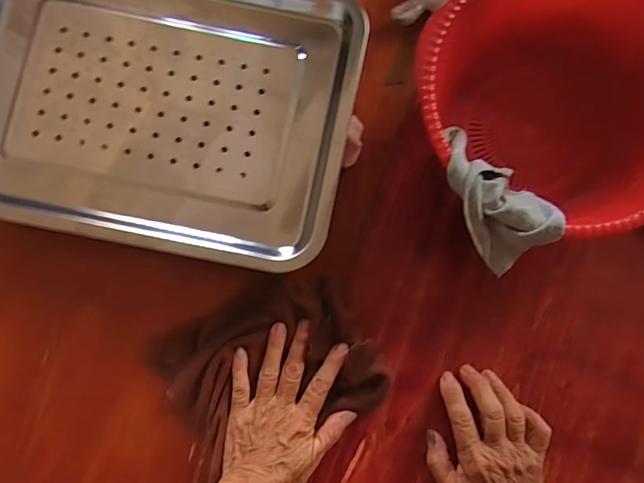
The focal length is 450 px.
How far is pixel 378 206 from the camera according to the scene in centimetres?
44.2

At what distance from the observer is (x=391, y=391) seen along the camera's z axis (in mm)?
406

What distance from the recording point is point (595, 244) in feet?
1.375

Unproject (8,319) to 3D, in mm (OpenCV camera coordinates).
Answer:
(-297, 76, 420)

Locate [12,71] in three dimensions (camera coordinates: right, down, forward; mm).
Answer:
(-279, -150, 425)

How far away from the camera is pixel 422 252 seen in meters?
0.432

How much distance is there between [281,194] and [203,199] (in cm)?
7.1

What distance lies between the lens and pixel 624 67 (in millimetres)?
410

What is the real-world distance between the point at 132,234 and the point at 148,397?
150 millimetres

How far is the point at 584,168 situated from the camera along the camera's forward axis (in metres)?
0.439

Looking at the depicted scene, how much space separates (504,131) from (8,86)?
466 millimetres

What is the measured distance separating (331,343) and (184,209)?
18.1cm

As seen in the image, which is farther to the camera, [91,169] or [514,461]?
[91,169]

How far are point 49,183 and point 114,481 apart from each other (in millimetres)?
277

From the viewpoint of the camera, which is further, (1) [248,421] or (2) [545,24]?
(2) [545,24]

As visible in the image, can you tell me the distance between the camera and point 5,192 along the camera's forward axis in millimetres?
407

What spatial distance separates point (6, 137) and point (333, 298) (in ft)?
1.071

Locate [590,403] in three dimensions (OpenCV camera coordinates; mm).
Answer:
(254, 154, 406)

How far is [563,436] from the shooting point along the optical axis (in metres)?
0.401

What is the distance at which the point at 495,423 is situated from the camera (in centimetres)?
36.3

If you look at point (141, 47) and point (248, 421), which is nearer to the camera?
point (248, 421)
